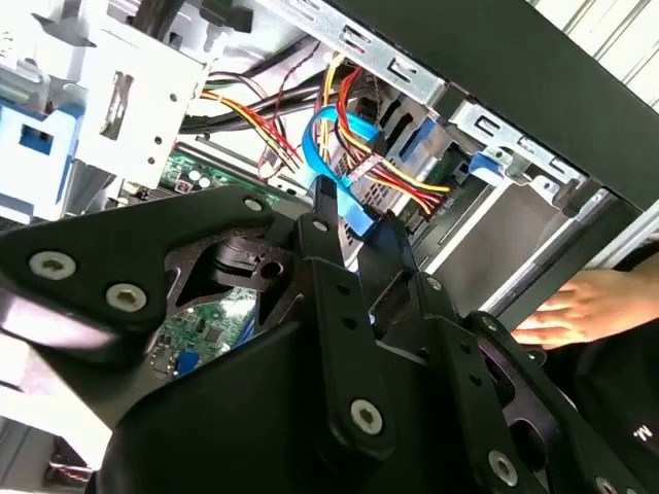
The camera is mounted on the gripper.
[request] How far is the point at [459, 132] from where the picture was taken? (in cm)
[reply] approximately 21.1 cm
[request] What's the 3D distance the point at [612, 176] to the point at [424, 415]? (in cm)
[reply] approximately 17.8 cm
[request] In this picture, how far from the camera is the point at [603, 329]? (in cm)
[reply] approximately 45.5 cm
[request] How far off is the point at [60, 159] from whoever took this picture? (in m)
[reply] approximately 0.162 m
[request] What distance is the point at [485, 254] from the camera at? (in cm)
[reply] approximately 29.0 cm
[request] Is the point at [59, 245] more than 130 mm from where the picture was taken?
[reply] no
